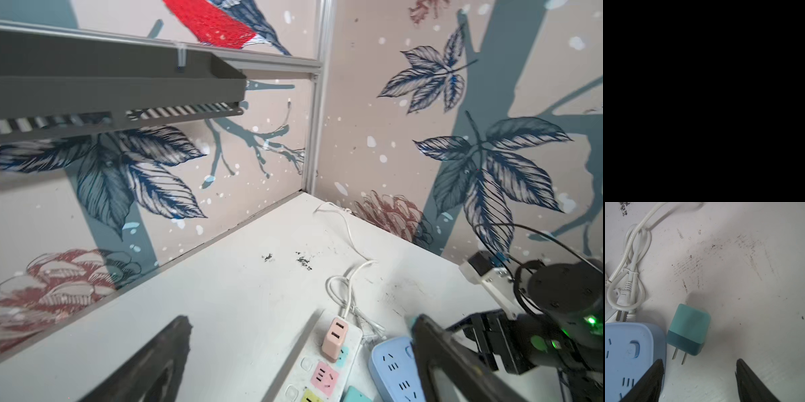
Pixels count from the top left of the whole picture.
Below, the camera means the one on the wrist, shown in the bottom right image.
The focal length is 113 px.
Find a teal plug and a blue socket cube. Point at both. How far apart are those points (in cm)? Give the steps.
Teal plug: pixel (688, 330), depth ≈ 12.4 cm
Blue socket cube: pixel (623, 357), depth ≈ 13.2 cm
Difference in the image plane ≈ 8.5 cm
Depth difference = 13.2 - 12.4 = 0.8 cm
Distance = √(difference in the image plane² + depth difference²) = √(8.5² + 0.8²) = 8.5 cm
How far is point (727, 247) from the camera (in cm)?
16.0
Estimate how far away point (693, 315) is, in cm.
12.7
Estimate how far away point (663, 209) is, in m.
0.205
